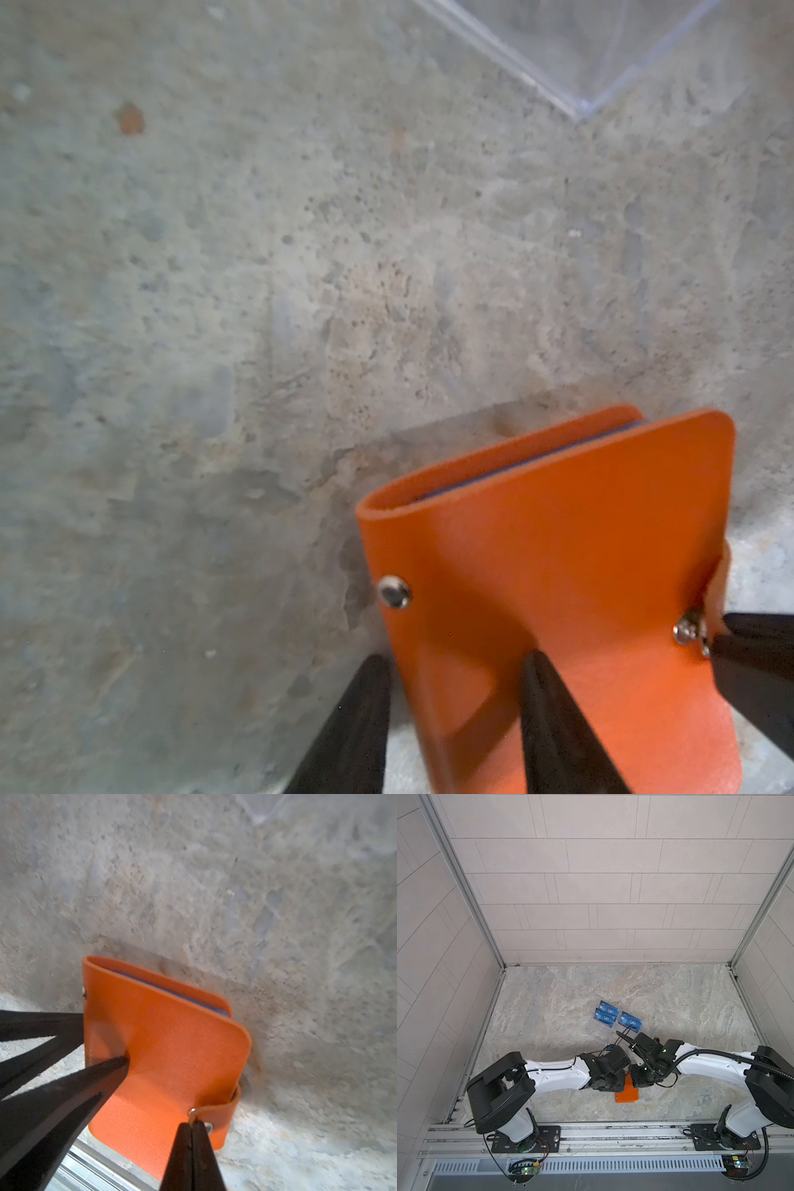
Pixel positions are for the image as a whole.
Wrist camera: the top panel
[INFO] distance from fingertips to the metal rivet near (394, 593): 1.1 inches
